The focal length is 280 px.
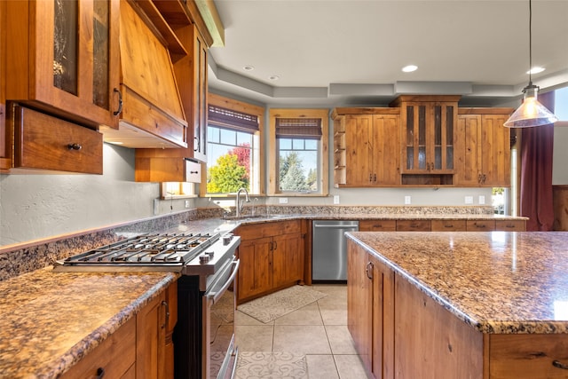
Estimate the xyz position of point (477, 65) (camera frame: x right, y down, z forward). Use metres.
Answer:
(2.27, -1.46, 3.31)

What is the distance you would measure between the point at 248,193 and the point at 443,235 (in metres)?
2.56

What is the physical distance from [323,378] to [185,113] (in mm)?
2075

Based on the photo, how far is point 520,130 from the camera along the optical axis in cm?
427

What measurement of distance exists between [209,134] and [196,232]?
5.69ft

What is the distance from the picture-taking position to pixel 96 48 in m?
1.04

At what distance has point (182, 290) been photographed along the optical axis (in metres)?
1.30

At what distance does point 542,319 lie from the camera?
75 centimetres

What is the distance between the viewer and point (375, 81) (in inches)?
148

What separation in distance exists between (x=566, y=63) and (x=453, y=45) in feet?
5.24

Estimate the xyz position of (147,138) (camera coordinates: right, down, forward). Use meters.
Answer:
(-0.77, -0.29, 1.60)

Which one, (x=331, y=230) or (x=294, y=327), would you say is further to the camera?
(x=331, y=230)

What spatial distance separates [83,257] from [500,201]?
540cm

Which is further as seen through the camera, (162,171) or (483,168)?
(483,168)

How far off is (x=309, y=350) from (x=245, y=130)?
2825mm

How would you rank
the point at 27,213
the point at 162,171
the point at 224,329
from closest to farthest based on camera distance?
the point at 27,213 → the point at 224,329 → the point at 162,171

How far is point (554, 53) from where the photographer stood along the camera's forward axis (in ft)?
9.93

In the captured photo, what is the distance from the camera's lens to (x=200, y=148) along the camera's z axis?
2252 mm

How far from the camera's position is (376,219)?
3629 mm

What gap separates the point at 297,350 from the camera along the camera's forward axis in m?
2.23

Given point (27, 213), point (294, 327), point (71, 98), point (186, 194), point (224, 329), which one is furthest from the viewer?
point (186, 194)

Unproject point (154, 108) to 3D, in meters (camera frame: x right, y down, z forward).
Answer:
(-0.69, -0.43, 1.50)

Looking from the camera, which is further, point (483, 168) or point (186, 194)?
point (483, 168)
